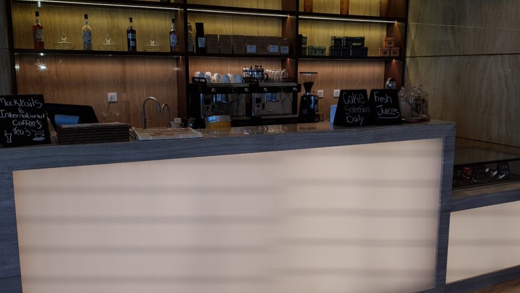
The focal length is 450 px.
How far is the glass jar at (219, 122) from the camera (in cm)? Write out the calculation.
Edge pixels: (205, 122), (231, 122)
Actual size ≈ 14.1 cm
Size in pixels = 231 − 205 = 26 px
Distance = focal length × actual size ÷ size in pixels = 450 × 14.1 ÷ 26 = 244.0 cm
